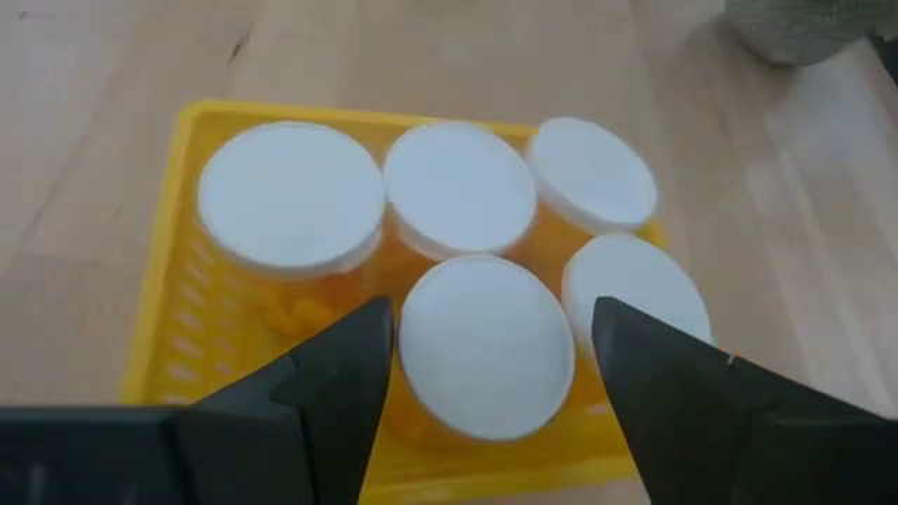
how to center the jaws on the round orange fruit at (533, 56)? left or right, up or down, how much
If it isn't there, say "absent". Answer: absent
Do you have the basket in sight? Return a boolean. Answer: True
